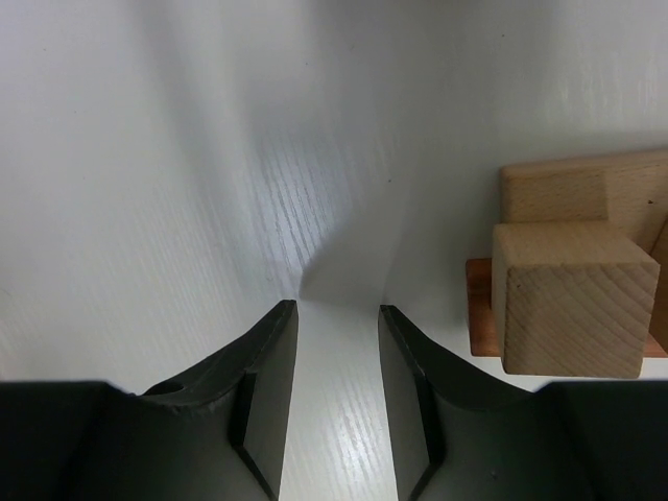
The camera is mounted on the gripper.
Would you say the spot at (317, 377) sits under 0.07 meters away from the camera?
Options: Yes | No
No

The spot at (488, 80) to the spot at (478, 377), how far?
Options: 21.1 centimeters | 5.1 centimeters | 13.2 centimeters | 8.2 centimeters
8.2 centimeters

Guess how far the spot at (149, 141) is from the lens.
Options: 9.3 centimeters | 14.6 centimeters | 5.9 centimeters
14.6 centimeters

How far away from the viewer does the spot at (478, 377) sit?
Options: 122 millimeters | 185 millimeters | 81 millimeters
81 millimeters

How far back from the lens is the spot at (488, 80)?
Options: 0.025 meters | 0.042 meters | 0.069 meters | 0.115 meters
0.115 meters

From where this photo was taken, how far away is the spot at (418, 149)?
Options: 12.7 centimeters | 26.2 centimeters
12.7 centimeters

